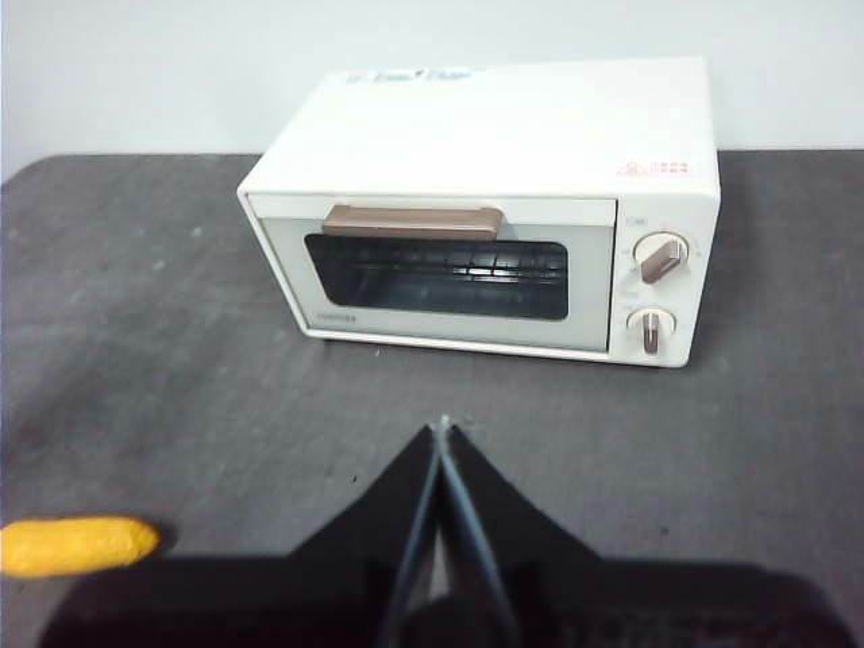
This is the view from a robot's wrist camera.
[request] what's the side-to-side gap from the fingers to the oven
[A] 3 cm to the left
[B] 3 cm to the right
[reply] B
[request] What's the approach distance from the fingertips to the oven?
[A] 17 cm
[B] 31 cm
[reply] B
